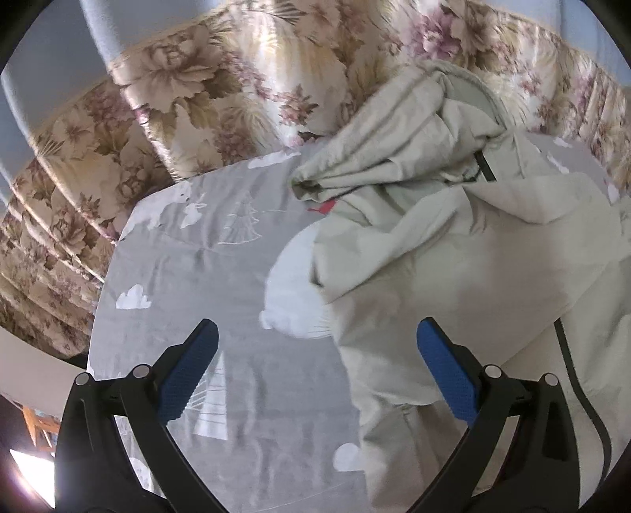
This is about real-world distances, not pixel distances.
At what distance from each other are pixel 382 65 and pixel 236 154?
12.75 inches

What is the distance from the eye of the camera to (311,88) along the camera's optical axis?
10.70 inches

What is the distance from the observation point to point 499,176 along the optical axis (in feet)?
0.690

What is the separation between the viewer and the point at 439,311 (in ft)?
0.503

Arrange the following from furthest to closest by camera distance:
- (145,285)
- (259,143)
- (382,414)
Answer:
(259,143) → (145,285) → (382,414)

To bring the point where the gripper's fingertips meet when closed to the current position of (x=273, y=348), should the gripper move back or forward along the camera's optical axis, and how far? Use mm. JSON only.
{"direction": "forward", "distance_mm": 59}

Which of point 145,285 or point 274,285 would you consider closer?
point 274,285

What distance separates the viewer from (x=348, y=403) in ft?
0.510

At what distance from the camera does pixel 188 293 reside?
23.4 centimetres

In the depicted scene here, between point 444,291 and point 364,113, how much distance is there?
6.00 inches

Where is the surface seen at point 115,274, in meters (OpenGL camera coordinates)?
(-0.304, -0.032, -0.278)

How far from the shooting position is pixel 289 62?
0.772 feet

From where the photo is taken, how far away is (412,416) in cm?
11.7

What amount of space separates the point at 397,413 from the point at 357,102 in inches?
17.89

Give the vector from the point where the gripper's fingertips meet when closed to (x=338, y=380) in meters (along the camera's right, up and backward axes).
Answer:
(0.018, -0.062, -0.036)

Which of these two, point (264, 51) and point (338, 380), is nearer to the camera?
point (338, 380)

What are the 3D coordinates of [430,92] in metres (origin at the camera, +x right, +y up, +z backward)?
(0.105, 0.147, -0.169)

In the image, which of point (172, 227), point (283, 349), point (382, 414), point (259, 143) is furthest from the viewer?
point (259, 143)

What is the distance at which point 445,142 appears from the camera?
6.84 inches

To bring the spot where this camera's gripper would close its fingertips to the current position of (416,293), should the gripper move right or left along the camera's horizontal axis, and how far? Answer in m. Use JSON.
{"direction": "right", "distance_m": 0.073}

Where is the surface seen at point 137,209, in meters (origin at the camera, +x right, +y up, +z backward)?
(-0.330, 0.081, -0.358)

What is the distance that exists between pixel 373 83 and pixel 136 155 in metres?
0.490

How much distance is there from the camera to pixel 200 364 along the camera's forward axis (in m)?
0.085

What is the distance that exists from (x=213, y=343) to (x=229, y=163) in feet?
1.316

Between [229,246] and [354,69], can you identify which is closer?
[229,246]

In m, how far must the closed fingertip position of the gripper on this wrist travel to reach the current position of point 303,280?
0.090

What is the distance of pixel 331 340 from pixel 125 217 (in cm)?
45.0
